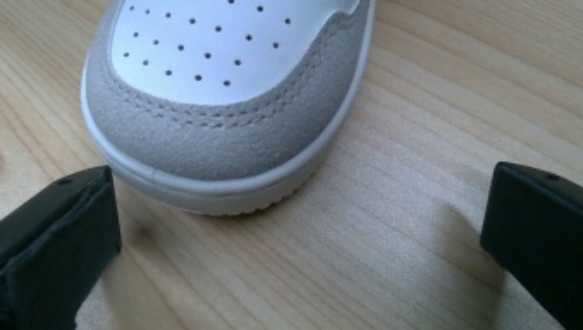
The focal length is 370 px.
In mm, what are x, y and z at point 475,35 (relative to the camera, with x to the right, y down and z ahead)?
(67, -47, 138)

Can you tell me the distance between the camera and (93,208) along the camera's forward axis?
7.0 cm

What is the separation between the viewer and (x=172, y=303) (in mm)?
96

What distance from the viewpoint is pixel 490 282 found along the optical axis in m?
0.104

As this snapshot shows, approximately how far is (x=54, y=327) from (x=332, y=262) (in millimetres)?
66

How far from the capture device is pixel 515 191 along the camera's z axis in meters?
0.080

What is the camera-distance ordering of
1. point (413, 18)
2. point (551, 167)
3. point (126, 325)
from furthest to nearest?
point (413, 18) → point (551, 167) → point (126, 325)

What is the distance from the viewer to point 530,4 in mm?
146

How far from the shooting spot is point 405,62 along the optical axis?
13.1cm

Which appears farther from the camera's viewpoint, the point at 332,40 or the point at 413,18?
the point at 413,18

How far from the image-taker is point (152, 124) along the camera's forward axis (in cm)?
7.9

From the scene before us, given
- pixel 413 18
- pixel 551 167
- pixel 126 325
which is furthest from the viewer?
pixel 413 18

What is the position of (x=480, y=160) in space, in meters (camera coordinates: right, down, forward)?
(0.058, -0.001, 0.118)

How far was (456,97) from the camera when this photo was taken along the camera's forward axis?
0.415ft

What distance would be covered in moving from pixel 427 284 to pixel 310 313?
3.2cm

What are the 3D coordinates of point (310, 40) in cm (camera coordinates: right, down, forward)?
(0.4, -2.9, 8.7)

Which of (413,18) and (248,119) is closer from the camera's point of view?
(248,119)

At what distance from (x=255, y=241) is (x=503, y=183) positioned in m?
0.061

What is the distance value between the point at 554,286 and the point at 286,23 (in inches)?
2.97

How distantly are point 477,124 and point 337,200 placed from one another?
0.053 m

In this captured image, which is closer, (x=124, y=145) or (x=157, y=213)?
(x=124, y=145)

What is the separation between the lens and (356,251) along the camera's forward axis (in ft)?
0.342

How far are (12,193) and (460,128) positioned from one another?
13.8cm
